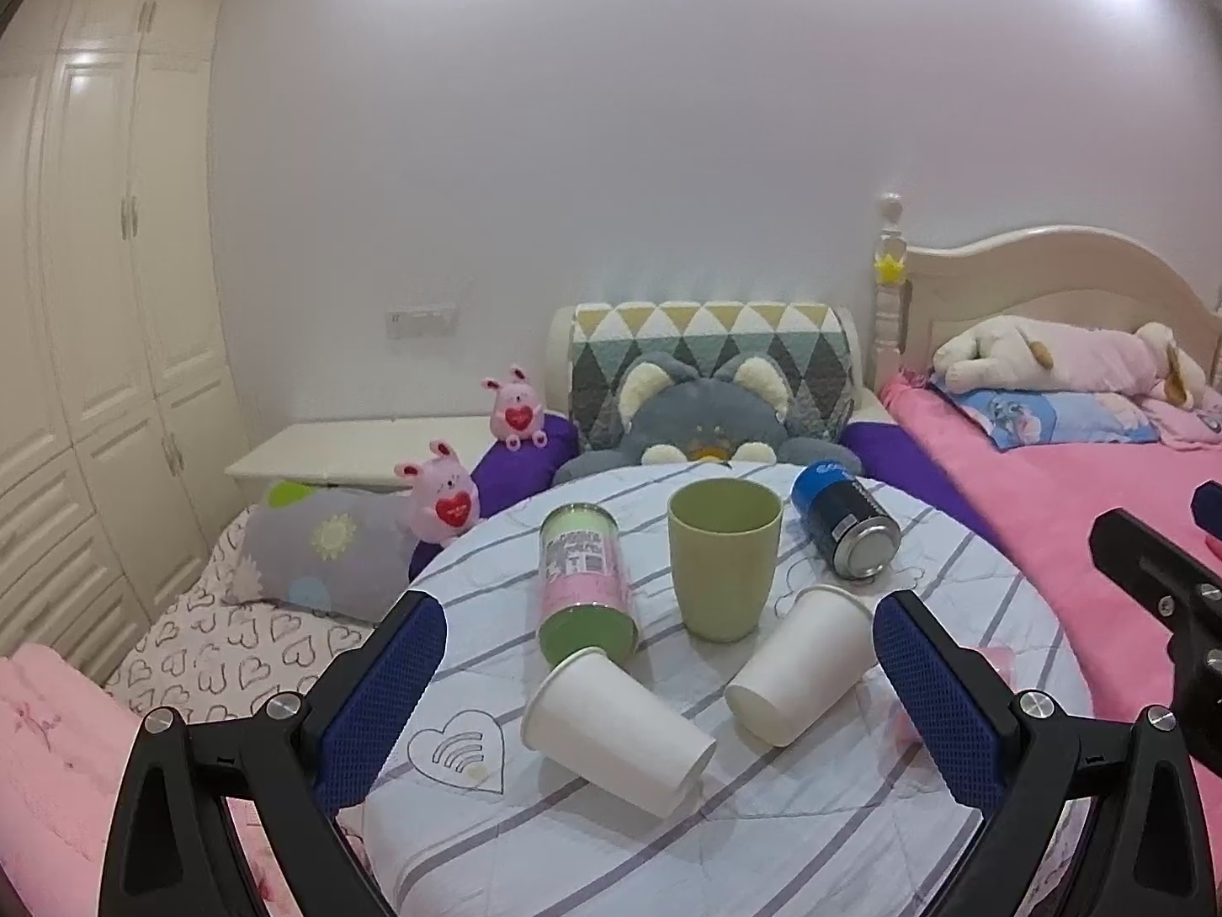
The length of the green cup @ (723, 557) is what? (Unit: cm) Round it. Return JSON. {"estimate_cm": 12}
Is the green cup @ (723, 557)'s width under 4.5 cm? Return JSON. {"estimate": false}
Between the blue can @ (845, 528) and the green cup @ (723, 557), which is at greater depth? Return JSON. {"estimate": "blue can"}
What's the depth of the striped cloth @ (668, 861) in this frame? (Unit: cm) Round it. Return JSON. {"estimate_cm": 20}
